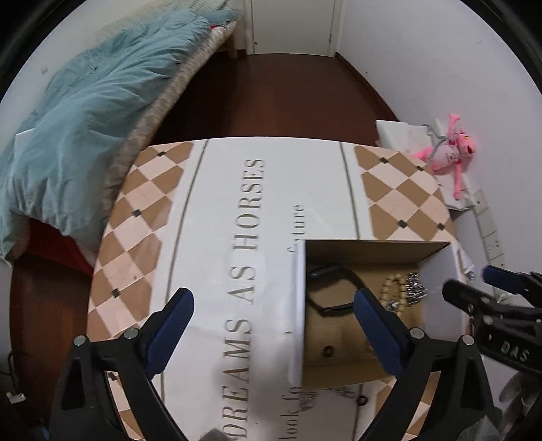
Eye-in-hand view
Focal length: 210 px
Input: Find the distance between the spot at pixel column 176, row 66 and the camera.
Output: 47.2 cm
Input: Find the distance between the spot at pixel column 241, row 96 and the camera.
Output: 115.3 cm
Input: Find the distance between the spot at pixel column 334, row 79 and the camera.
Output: 131.9 cm
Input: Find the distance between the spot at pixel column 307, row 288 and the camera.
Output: 21.1 cm
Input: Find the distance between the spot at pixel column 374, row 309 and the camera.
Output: 8.8 cm
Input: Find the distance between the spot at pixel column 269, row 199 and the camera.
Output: 26.9 cm
